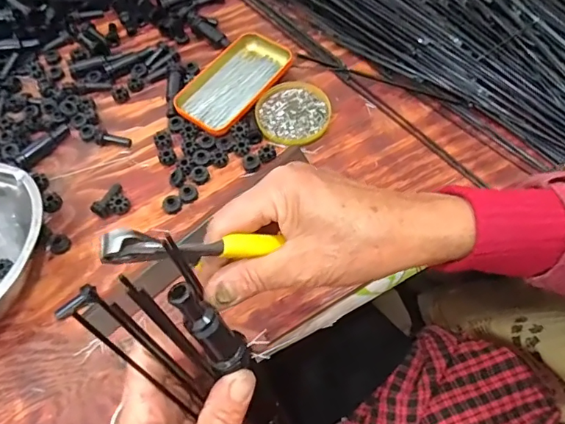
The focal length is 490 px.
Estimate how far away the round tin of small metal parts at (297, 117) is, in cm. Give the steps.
Edge pixels: (254, 113), (331, 113)
Actual size ≈ 8.7 cm
Apparent size = 331 - 254 = 77 px
Distance = focal length · actual size / apparent size = 490 · 8.7 / 77 = 55.4 cm
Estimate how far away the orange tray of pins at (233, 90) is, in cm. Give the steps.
Edge pixels: (191, 122), (277, 42)
Actual size ≈ 13.8 cm
Apparent size = √((277 - 191)² + (122 - 42)²) = 117 px
Distance = focal length · actual size / apparent size = 490 · 13.8 / 117 = 57.8 cm
